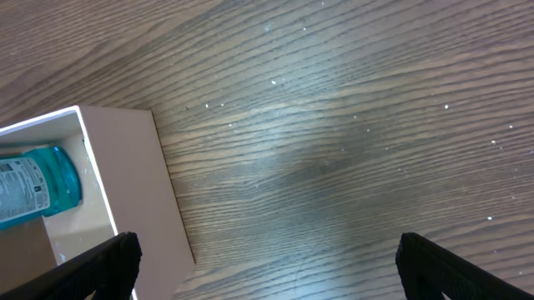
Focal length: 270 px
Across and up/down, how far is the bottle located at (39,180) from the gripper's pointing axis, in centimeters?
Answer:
left by 23.4, then down by 7.4
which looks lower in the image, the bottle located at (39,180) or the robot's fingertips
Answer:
the robot's fingertips
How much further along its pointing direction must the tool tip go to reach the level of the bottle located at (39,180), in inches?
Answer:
6.5
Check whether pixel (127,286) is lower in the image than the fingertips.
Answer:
yes
